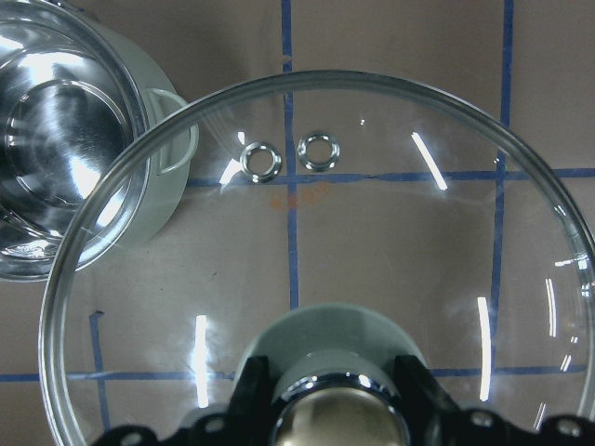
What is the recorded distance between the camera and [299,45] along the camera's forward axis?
468 mm

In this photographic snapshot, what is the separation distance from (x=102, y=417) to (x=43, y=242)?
24.0cm

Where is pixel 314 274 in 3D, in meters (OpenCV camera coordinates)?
(0.018, 0.060, 0.506)

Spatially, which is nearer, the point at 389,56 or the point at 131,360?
the point at 389,56

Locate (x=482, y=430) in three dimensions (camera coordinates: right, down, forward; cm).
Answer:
(4.4, 5.0, 10.4)

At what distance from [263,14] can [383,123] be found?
0.183 meters

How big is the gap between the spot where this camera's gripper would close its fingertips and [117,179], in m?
0.119

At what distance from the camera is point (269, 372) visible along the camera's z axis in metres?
0.145

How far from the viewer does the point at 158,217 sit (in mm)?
477

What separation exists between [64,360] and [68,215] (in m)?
0.306

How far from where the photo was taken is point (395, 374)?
15.0cm

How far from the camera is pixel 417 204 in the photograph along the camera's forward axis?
48.8 centimetres

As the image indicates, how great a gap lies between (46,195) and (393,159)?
1.202 ft

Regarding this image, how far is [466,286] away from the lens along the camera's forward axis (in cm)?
50.0

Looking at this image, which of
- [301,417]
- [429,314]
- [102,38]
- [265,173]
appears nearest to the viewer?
[301,417]

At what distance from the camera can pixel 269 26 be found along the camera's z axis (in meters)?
0.465

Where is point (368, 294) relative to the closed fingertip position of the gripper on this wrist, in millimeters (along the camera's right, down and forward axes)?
(69, 26, 348)

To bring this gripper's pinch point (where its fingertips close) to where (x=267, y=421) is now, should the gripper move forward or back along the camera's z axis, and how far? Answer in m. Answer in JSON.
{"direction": "back", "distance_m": 0.035}

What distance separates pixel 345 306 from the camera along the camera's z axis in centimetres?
15.1

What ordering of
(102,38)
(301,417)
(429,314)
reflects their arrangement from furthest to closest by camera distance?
(429,314) → (102,38) → (301,417)

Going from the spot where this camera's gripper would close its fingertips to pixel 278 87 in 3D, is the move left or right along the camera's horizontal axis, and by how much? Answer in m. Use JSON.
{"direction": "left", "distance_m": 0.021}

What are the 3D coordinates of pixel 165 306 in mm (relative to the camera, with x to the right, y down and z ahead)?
(-159, 99, 516)

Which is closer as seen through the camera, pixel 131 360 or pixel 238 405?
pixel 238 405

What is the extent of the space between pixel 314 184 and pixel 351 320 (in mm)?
351

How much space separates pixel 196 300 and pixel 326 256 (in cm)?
16.3

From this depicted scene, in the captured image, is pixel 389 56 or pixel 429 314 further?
pixel 429 314

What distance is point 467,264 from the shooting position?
1.629ft
